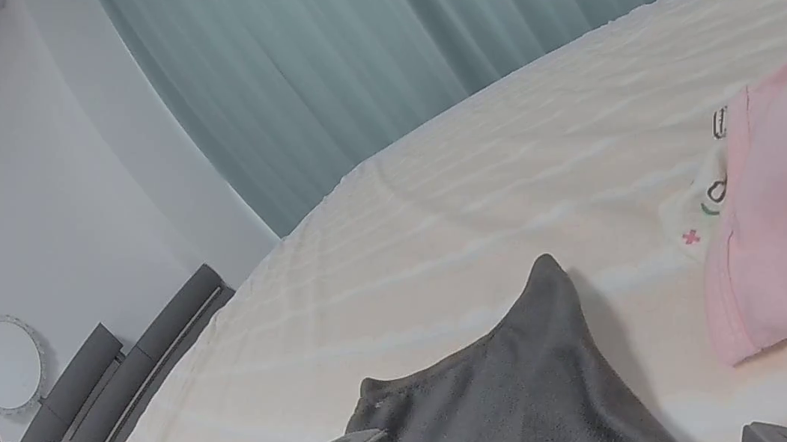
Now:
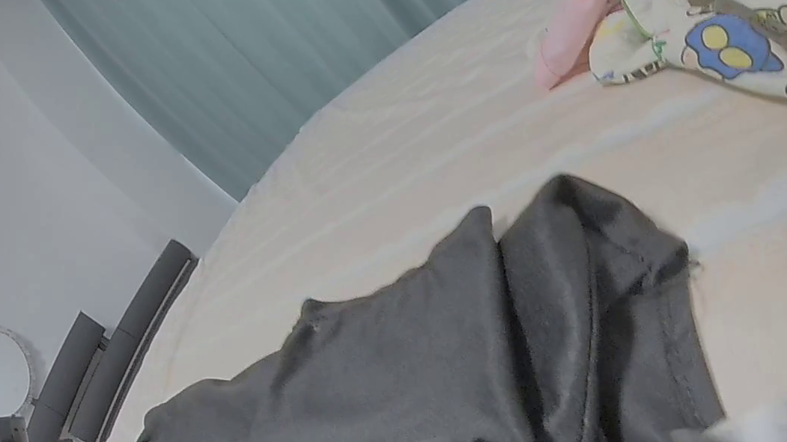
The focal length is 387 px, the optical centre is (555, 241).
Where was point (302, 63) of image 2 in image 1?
[352, 105]
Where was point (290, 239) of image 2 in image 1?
[277, 398]
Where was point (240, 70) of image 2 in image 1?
[290, 104]
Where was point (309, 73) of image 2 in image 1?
[359, 117]
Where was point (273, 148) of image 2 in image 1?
[316, 187]
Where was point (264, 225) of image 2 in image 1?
[267, 324]
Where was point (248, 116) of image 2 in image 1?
[294, 151]
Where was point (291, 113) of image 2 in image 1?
[338, 154]
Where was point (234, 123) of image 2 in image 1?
[279, 156]
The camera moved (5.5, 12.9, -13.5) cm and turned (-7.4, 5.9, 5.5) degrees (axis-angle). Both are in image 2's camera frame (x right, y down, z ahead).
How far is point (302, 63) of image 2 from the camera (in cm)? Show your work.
Same point in image 1: (352, 105)
Lens distortion: too large to triangulate
Depth by eye ≈ 148.9 cm
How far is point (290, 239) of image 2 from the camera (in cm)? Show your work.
Same point in image 1: (277, 398)
Lens distortion: too large to triangulate
Depth by eye ≈ 40.7 cm
